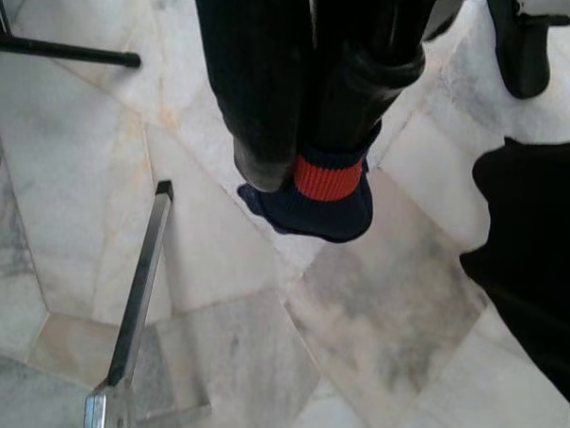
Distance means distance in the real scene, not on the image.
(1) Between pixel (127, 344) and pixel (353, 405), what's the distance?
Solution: about 44.8 cm
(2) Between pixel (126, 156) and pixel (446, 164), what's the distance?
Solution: about 53.2 cm
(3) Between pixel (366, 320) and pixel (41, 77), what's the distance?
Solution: about 68.3 cm
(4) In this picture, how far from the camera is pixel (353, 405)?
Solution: about 68.2 cm
